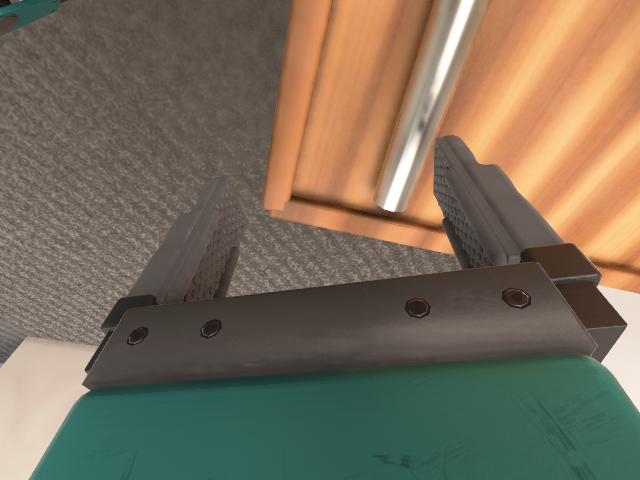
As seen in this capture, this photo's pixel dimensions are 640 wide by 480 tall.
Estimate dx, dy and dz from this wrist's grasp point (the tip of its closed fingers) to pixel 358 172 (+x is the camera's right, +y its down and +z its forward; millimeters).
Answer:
(18, -13, 37)

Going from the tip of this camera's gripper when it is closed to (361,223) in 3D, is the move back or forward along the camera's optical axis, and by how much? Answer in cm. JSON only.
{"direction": "forward", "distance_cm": 5.1}

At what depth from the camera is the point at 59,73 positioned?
936mm

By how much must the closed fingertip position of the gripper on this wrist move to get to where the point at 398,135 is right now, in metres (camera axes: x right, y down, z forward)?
(0.034, -0.025, 0.005)

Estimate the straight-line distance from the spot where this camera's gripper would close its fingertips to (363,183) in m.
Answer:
0.047

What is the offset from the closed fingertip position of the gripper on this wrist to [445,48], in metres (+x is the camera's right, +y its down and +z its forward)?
(0.046, -0.052, -0.022)

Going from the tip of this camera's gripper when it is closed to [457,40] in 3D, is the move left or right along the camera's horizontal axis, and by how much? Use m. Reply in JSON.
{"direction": "right", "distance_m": 0.050}

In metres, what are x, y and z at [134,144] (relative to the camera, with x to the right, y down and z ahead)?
(-0.635, -0.327, 1.072)

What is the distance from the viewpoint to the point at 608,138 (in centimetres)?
17.2

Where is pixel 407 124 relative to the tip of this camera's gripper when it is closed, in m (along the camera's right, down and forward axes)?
(0.037, -0.029, 0.000)

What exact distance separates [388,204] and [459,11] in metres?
0.090

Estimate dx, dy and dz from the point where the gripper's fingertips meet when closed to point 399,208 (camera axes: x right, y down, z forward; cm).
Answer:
(4.0, 0.9, 2.8)

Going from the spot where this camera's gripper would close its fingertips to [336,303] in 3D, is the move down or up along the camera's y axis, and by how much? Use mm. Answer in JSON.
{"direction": "down", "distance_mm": 40}

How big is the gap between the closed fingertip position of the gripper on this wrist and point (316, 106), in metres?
0.046

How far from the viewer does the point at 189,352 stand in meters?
0.064

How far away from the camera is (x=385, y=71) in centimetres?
15.3

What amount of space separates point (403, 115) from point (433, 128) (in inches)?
0.61

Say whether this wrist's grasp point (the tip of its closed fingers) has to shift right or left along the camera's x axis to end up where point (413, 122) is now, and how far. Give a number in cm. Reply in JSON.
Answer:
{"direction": "right", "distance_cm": 3.9}

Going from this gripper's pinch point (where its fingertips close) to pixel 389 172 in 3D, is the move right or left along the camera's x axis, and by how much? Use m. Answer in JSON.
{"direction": "right", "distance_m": 0.032}

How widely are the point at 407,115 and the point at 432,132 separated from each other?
0.015 meters
